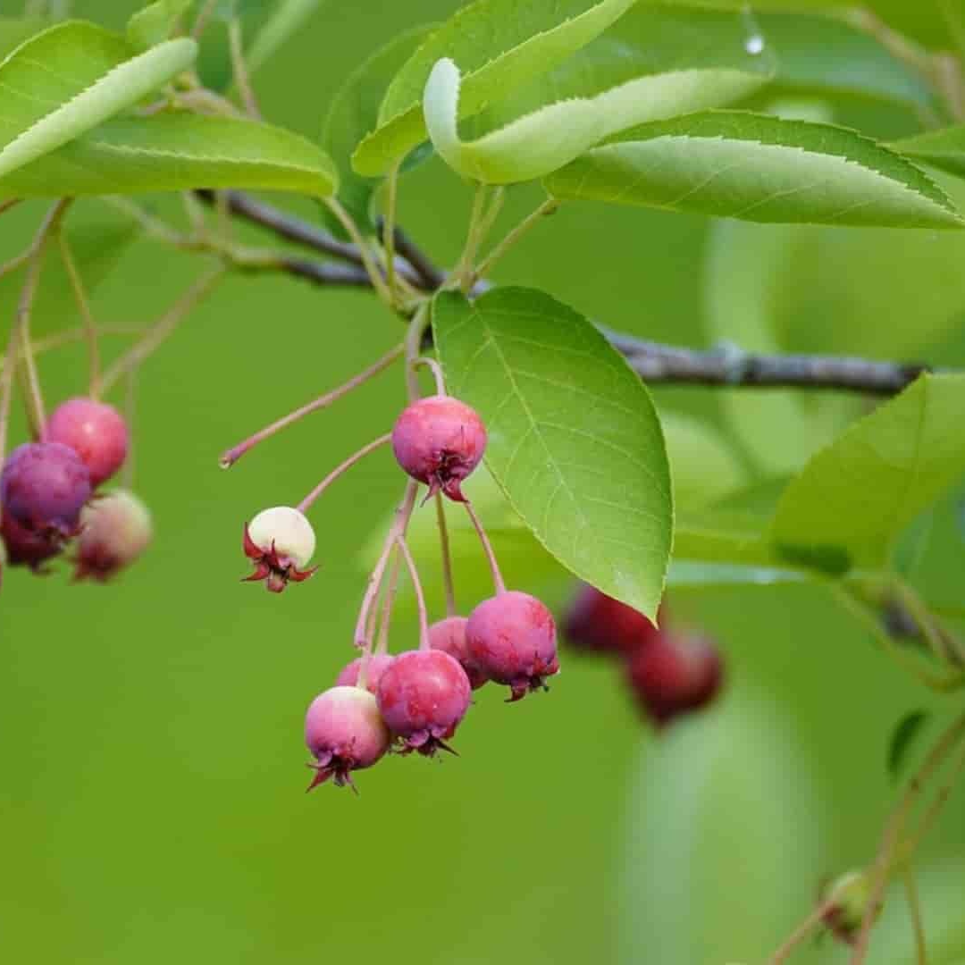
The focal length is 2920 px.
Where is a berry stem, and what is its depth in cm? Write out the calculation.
Location: (307, 408)
Endpoints: (220, 463), (403, 350)
Span in pixels = √((403 − 220)² + (463 − 350)²) = 215 px
Physical span ≈ 2.1 cm
Distance = focal length × physical span ÷ span in pixels = 2920 × 2.1 ÷ 215 = 28.5 cm
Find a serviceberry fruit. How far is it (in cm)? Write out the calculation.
Location: (513, 641)
Endpoints: (492, 597), (535, 688)
Span in pixels = √((535 − 492)² + (688 − 597)²) = 101 px
Physical span ≈ 1.0 cm
Distance = focal length × physical span ÷ span in pixels = 2920 × 1.0 ÷ 101 = 28.9 cm
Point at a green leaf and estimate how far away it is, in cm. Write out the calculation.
Location: (758, 173)
Endpoints: (549, 177), (950, 201)
Span in pixels = √((950 − 549)² + (201 − 177)²) = 402 px
Physical span ≈ 3.7 cm
Distance = focal length × physical span ÷ span in pixels = 2920 × 3.7 ÷ 402 = 26.9 cm
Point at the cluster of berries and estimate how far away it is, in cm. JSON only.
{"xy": [18, 515], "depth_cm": 32.0}
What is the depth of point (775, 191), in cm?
27.2
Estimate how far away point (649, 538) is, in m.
0.270
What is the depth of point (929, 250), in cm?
42.1
